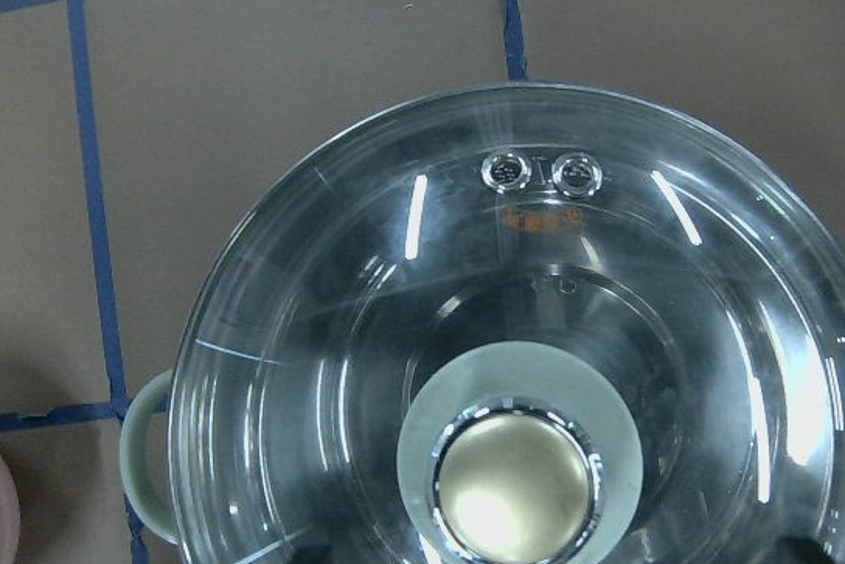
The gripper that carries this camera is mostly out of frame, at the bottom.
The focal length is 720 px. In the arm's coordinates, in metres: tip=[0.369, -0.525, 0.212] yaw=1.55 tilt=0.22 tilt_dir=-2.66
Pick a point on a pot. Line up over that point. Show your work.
Pot: at (532, 344)
Spot straight below the gripper: (552, 535)
Error right in the image ≈ -0.006 m
Error up in the image ≈ 0.048 m
Image right, in the arm's axes = (cos(yaw), sin(yaw)) = (cos(1.55), sin(1.55)) = (0.021, 1.000)
Image up, in the arm's axes = (-sin(yaw), cos(yaw)) = (-1.000, 0.021)
Move = error right × image right + error up × image up = -0.006 × (0.021, 1.000) + 0.048 × (-1.000, 0.021) = (-0.048, -0.005) m
Target = tip + move = (0.369, -0.525) + (-0.048, -0.005) = (0.321, -0.530) m
Distance to move = √((-0.048)² + (-0.005)²) = 0.048 m
Already lined up (within 0.02 m)? 0.048 ≥ 0.02, so no
